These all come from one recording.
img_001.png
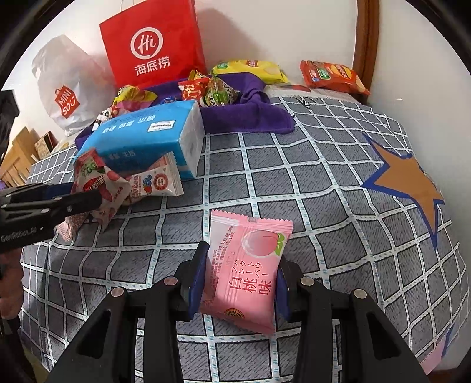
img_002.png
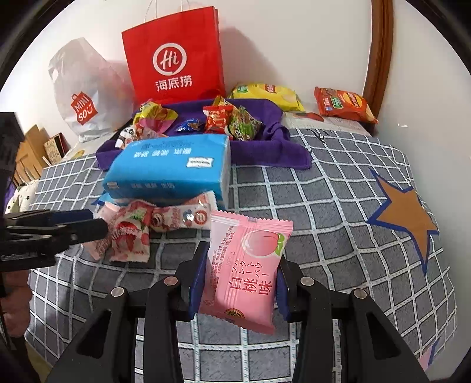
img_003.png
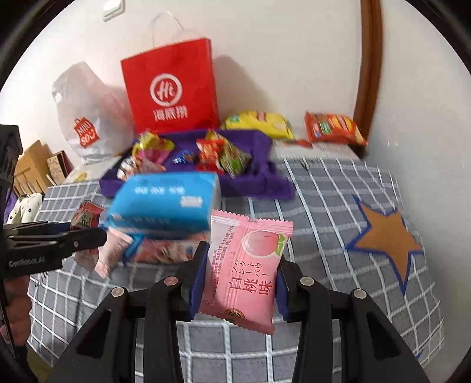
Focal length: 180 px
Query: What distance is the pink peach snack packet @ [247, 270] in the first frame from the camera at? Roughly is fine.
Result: 91 mm
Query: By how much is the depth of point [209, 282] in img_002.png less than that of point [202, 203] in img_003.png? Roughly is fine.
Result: 120 mm
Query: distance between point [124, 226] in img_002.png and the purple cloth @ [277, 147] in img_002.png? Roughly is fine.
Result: 215 mm
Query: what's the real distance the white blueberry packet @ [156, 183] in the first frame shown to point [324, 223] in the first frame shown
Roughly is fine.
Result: 150 mm
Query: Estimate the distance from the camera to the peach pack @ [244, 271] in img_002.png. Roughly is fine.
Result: 91 mm
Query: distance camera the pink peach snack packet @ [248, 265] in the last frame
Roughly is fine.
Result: 93 mm
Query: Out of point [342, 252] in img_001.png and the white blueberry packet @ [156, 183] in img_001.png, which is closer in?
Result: point [342, 252] in img_001.png
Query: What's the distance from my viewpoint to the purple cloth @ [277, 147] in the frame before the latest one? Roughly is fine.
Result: 239 mm
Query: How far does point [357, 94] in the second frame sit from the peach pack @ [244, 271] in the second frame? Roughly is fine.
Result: 593 mm
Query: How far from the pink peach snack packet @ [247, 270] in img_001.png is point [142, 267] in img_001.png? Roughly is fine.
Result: 90 mm
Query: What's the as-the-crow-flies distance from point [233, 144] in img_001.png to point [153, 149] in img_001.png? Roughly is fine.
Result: 101 mm
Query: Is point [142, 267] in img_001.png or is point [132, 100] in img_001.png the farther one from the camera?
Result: point [132, 100] in img_001.png
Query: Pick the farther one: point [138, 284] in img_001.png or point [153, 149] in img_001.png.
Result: point [153, 149] in img_001.png
